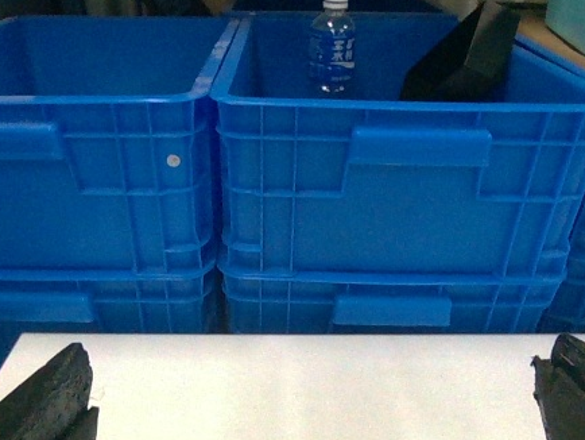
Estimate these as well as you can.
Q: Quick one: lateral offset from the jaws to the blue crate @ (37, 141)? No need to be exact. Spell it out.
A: left by one hundred seventy-eight millimetres
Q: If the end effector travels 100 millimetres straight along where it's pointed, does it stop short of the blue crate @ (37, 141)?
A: yes
